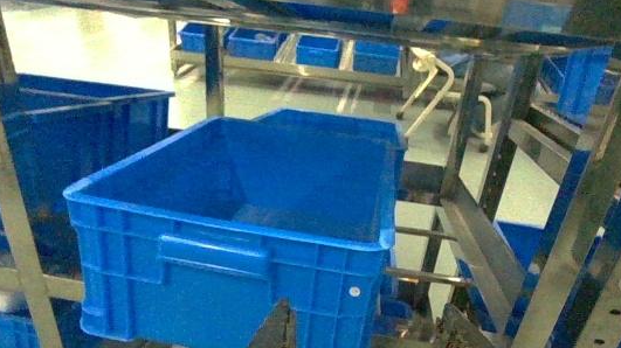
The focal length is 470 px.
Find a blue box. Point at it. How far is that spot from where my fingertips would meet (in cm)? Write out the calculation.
Where the fingertips would meet: pixel (362, 315), depth ≈ 10.1 cm
Blue box: pixel (195, 244), depth ≈ 43.6 cm
Forward = object depth − fingertip depth = 43.6 − 10.1 = 33.5 cm
Right of the fingertips ≈ -12.5 cm
Down from the fingertips ≈ 1.0 cm
Straight-line distance = √(forward² + right² + down²) = √(33.5² + (-12.5)² + 1.0²) = 35.8 cm
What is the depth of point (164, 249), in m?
0.443
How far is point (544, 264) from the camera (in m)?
0.534
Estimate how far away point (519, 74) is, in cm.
102.0
